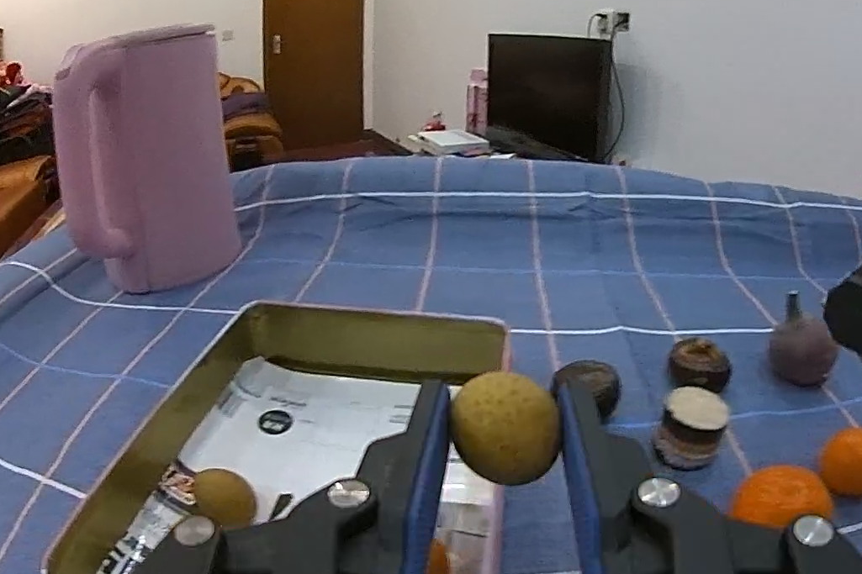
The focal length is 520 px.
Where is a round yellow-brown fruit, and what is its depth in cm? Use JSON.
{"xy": [506, 421], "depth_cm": 10.7}
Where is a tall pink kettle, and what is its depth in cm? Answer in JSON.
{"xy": [141, 155], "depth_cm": 32.0}
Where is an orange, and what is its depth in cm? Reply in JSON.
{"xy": [777, 493], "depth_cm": 17.2}
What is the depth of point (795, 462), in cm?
22.7
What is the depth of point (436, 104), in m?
3.172
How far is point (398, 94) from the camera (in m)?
3.724
